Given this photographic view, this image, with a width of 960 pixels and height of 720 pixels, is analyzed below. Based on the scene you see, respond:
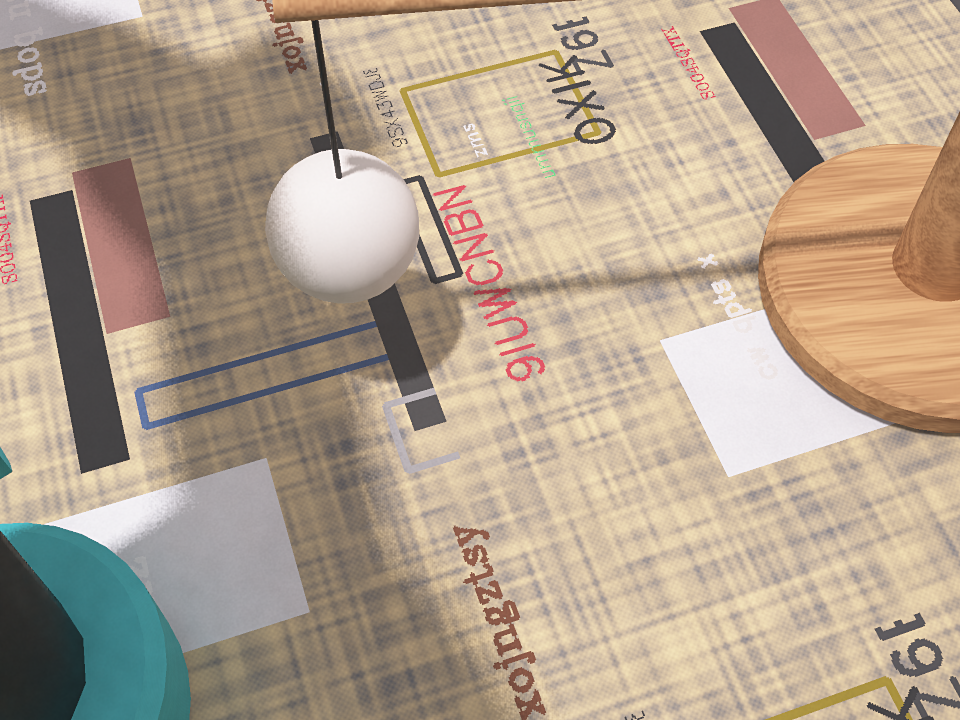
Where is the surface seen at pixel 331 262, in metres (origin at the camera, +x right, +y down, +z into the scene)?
(-0.037, -0.024, 0.298)

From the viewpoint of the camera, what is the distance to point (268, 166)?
0.399 m

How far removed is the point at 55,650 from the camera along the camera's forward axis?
254 millimetres

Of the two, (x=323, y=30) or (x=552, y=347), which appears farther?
(x=323, y=30)

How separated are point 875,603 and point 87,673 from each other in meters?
0.198

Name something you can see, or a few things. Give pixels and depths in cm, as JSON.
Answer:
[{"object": "ball", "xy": [342, 226], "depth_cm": 29.5}]

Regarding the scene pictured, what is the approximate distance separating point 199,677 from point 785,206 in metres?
0.219

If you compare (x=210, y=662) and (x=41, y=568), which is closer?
(x=41, y=568)

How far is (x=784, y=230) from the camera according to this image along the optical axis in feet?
1.204

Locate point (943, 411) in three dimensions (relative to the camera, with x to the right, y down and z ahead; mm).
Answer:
(129, 14, 336)

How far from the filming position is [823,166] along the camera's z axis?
0.380 meters

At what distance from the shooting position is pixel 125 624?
28.0 centimetres

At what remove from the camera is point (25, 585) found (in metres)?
0.242

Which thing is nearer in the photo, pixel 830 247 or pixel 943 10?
pixel 830 247

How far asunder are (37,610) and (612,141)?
24.2cm

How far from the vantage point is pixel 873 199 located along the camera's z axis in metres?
0.373

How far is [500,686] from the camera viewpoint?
1.010 feet

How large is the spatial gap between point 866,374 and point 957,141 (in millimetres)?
68
